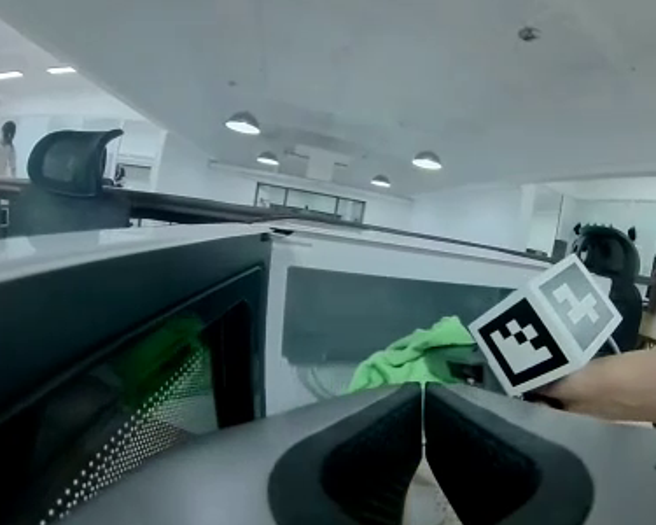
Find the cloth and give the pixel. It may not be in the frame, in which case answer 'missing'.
(410,356)
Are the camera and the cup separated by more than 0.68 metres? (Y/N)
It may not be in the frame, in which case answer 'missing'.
missing
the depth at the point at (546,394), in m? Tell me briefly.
Roughly 0.16 metres.
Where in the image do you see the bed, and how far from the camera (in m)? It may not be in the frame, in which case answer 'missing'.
missing
